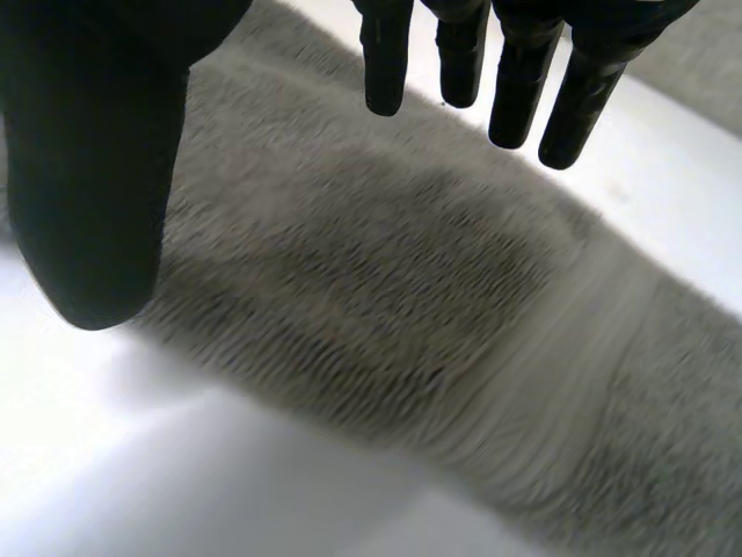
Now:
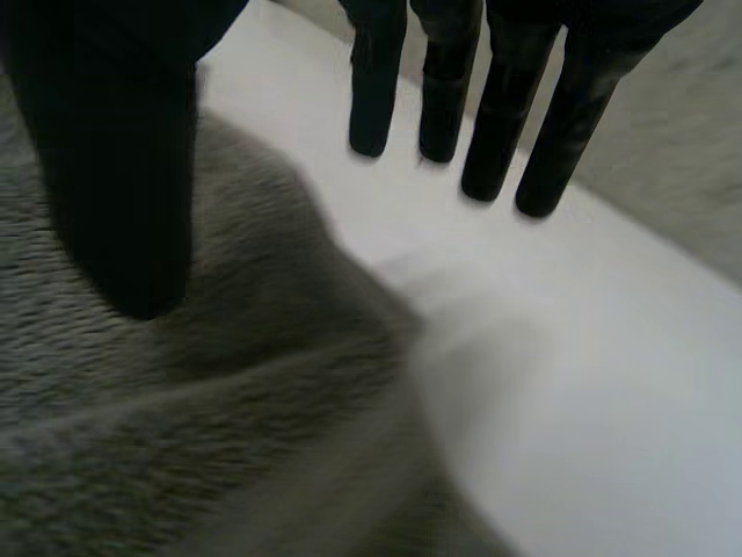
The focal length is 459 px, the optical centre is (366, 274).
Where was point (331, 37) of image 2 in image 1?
out of view
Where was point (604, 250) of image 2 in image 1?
[664, 138]
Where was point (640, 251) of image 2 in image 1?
[698, 139]
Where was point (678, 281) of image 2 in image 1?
[735, 165]
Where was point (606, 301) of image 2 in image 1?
[669, 182]
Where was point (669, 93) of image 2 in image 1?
out of view
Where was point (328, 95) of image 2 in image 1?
out of view
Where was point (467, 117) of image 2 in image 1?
hidden
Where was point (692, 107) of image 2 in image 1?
out of view
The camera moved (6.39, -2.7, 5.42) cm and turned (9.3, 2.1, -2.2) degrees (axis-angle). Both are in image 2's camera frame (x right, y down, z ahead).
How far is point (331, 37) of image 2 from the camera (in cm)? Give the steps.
In image 1: out of view, so can't triangulate
Depth by eye ≈ 75.0 cm
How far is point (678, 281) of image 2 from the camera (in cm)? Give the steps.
In image 1: (735, 165)
Lens distortion: small
With the camera's turn undone = (735, 165) rotated by (-9.3, -2.1, 2.2) degrees = (703, 256)
Disparity in x = 703 − 678 = 25 px
Pixels from centre = 703 − 366 = 337 px
Depth = (focal length × move right − pixels from centre × move ahead) ÷ disparity = (459 × 6.39 − 337 × 5.42) ÷ 25 = (2933.01 − 1826.54) ÷ 25 = 1106.47 ÷ 25 = 44.3 cm
